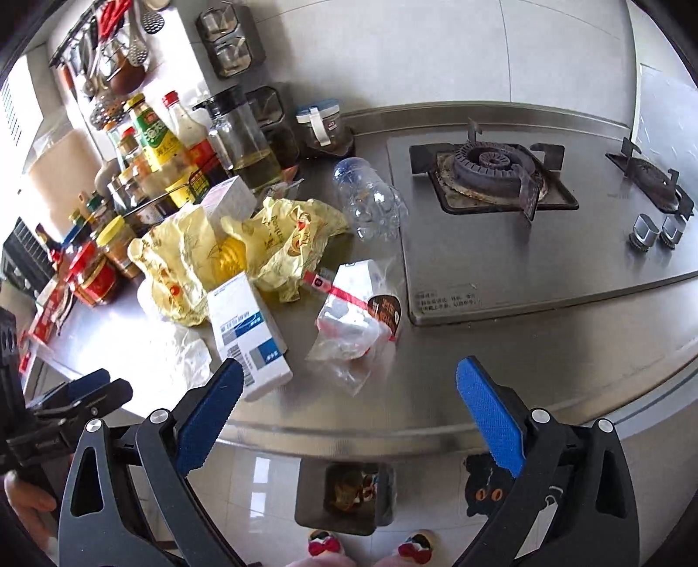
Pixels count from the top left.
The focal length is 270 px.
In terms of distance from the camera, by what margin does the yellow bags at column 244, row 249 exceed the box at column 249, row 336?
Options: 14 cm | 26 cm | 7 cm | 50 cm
7 cm

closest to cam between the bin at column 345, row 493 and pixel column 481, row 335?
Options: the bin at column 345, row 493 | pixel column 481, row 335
pixel column 481, row 335

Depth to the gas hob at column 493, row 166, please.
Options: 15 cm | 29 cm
29 cm

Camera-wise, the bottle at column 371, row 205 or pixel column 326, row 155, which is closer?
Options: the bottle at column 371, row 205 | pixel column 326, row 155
the bottle at column 371, row 205

